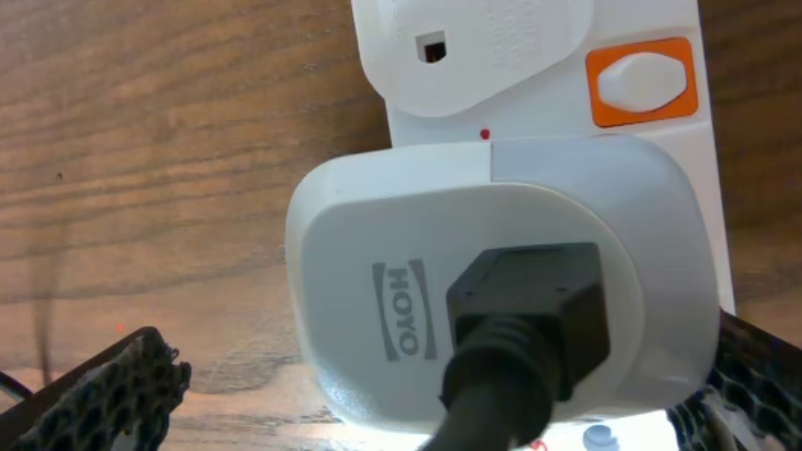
**What's the hand-relative offset to the white adapter near (526, 2)?
A. left by 3 centimetres; up by 6 centimetres; forward by 3 centimetres B. right by 3 centimetres; up by 6 centimetres; forward by 3 centimetres C. left by 3 centimetres; down by 6 centimetres; forward by 3 centimetres D. right by 3 centimetres; down by 6 centimetres; forward by 3 centimetres**
B

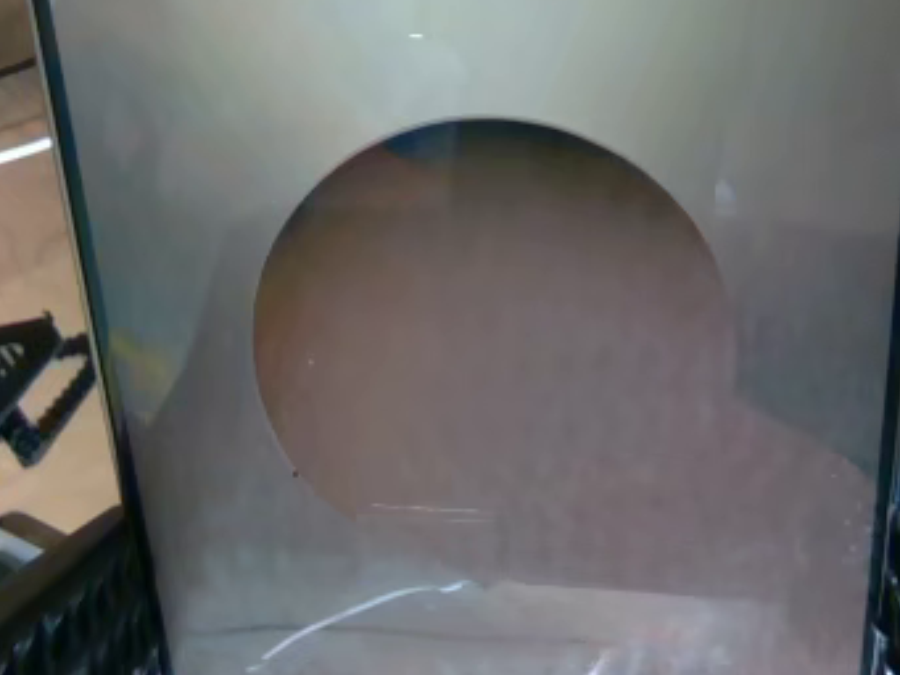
**What's the hand-relative offset to the phone near (486, 32)?
A. left by 0 centimetres; up by 6 centimetres; forward by 0 centimetres B. left by 0 centimetres; down by 6 centimetres; forward by 0 centimetres**
A

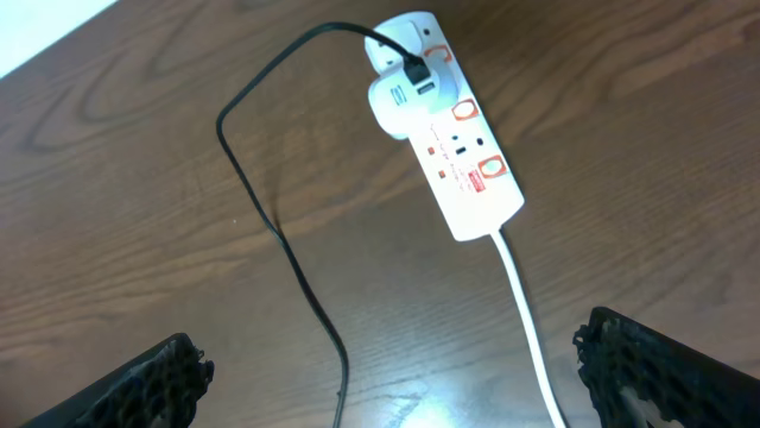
**What's the hand-relative offset to the white adapter near (429, 112)?
A. left by 4 centimetres; up by 2 centimetres; forward by 24 centimetres B. right by 4 centimetres; up by 2 centimetres; forward by 24 centimetres**
B

